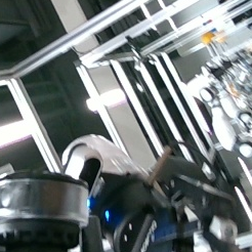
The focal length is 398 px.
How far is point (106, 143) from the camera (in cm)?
40.3
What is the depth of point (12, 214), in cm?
13.8
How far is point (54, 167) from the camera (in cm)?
151.0
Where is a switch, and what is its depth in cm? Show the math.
Pixel: (35, 231)
Opposite edges: (36, 248), (38, 172)
Size in pixels = sqrt((38 - 36)^2 + (248 - 172)^2) = 76 px
Real size ≈ 2.6 cm
Distance from the camera = focal length * real size / size in pixels = 398 * 2.6 / 76 = 13.6 cm
